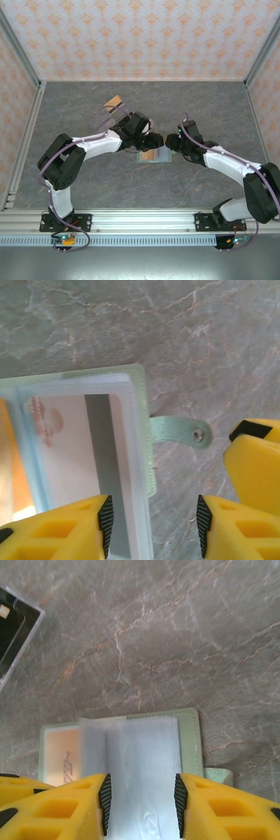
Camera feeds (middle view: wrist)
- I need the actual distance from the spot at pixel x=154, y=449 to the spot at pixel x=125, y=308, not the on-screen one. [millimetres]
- About 107 millimetres.
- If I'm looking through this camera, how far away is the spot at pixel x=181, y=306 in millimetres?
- About 188 millimetres.
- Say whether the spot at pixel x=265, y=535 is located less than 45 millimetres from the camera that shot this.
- No.
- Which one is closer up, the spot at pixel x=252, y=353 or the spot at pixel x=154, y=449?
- The spot at pixel x=154, y=449.
